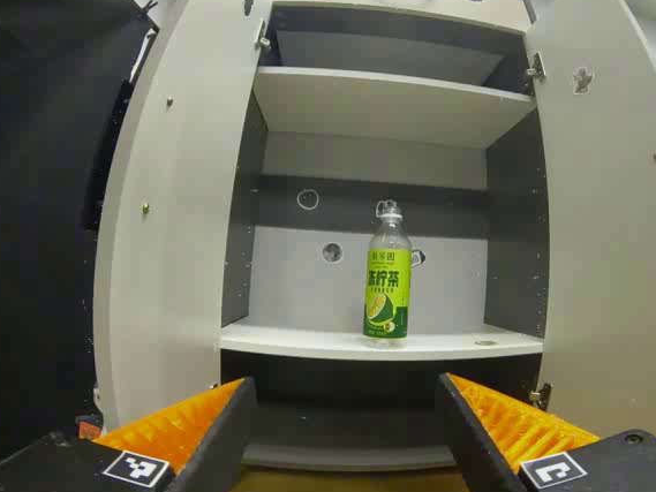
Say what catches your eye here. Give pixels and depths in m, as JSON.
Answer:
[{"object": "cabinet", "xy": [381, 111], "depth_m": 0.599}, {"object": "bottle", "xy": [387, 273], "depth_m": 0.457}]

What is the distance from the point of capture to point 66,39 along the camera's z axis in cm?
62.7

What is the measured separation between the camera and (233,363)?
1.711 ft

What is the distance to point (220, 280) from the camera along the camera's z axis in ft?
1.382

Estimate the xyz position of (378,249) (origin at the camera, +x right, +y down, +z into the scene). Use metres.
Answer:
(0.064, 0.005, 0.467)

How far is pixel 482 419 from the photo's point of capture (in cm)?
10.8

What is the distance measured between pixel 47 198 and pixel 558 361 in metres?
1.070

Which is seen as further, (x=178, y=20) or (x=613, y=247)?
(x=613, y=247)

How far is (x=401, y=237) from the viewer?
475mm

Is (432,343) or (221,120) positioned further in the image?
(432,343)

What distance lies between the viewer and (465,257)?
0.705m

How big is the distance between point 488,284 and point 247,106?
0.576 meters

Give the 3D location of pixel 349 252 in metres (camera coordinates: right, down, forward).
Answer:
(0.042, 0.016, 0.707)

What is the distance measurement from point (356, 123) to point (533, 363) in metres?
0.566

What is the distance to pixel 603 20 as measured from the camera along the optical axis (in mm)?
268

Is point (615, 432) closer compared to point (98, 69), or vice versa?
point (615, 432)

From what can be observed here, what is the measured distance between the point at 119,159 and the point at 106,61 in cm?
99.2

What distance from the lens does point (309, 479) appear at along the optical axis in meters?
0.523
